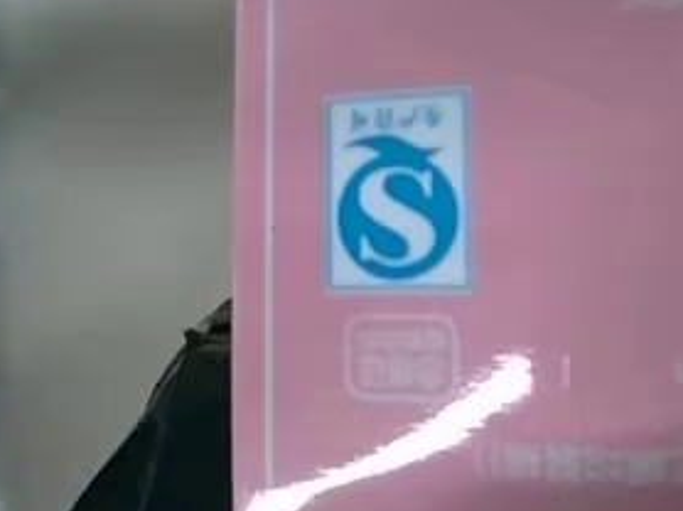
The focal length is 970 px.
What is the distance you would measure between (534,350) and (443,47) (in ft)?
0.06

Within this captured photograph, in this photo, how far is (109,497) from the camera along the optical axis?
64 millimetres

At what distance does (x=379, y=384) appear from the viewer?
58 millimetres

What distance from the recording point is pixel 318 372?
0.06 metres

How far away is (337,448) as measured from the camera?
0.191 feet

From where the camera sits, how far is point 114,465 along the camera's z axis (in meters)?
0.07

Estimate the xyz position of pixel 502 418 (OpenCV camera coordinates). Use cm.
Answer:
(1.0, 1.0, 5.7)

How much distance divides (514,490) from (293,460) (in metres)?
0.01

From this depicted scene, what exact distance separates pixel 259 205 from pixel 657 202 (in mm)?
24

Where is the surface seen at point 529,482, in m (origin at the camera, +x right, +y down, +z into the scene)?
(0.011, 0.013, 0.057)

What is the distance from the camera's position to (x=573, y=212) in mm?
56

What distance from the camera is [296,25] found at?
0.06 metres

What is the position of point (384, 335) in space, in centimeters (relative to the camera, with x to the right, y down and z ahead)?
(0.3, 0.5, 5.8)

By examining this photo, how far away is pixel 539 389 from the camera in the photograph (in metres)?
0.06

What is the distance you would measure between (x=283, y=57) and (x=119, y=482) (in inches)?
1.18

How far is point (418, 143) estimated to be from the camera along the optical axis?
5.8 centimetres

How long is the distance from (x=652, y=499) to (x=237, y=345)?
26 millimetres
